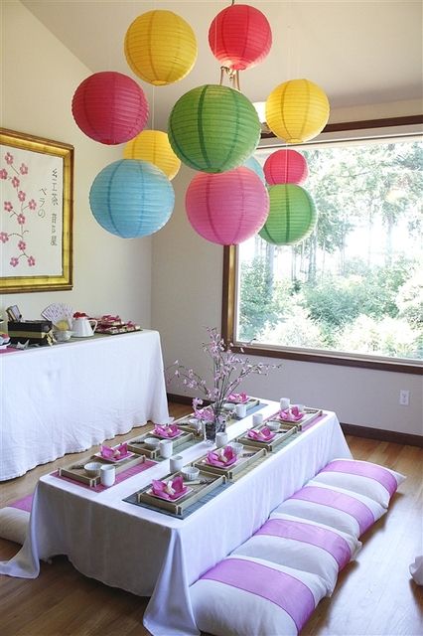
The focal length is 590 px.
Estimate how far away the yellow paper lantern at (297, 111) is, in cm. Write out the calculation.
Opposite edges: (264, 110), (330, 110)
Actual span ≈ 28.9 cm
Span in pixels = 330 - 264 = 66 px
Depth = focal length × actual span / span in pixels = 590 × 28.9 / 66 = 258.3 cm
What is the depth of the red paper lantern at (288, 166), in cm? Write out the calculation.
Opposite edges: (263, 167), (307, 167)
Actual span ≈ 21.8 cm
Span in pixels = 307 - 263 = 44 px
Depth = focal length × actual span / span in pixels = 590 × 21.8 / 44 = 292.3 cm
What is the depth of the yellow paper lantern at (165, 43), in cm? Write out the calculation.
Opposite edges: (160, 9), (160, 86)
Actual span ≈ 30.0 cm
Span in pixels = 86 - 9 = 77 px
Depth = focal length × actual span / span in pixels = 590 × 30.0 / 77 = 229.9 cm
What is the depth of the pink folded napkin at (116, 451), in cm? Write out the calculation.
Opposite edges: (100, 454), (129, 451)
Actual span ≈ 12.4 cm
Span in pixels = √((129 - 100)² + (454 - 451)²) = 29 px
Depth = focal length × actual span / span in pixels = 590 × 12.4 / 29 = 252.3 cm
